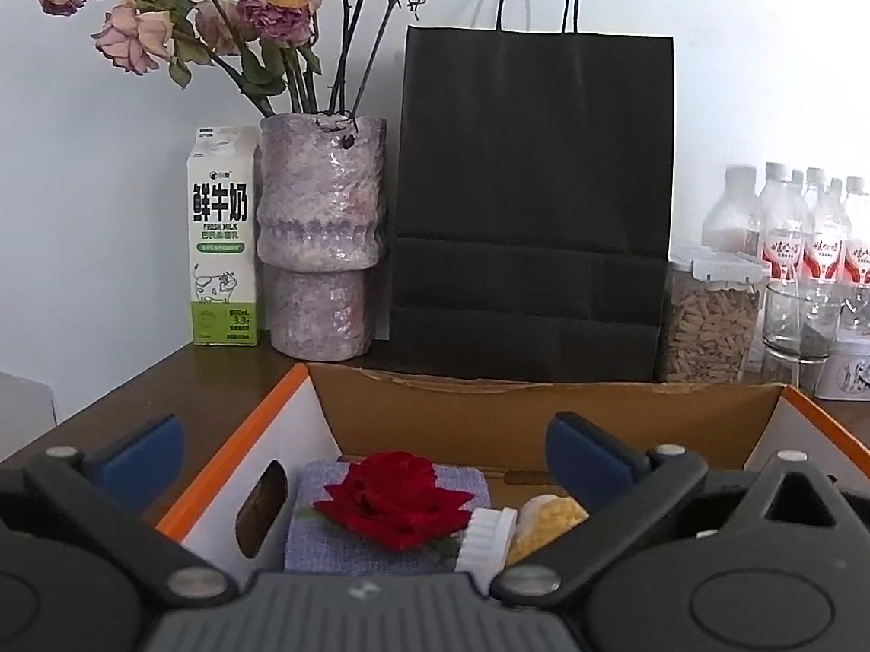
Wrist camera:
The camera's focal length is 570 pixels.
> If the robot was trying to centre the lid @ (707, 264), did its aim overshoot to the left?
Yes
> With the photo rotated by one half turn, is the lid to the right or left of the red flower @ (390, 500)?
Left
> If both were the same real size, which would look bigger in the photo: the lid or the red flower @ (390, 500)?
The red flower
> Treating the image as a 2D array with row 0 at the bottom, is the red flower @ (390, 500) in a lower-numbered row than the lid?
Yes
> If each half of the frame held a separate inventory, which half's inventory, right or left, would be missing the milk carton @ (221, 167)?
Right
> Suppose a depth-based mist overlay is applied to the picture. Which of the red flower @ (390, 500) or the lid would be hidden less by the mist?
The red flower
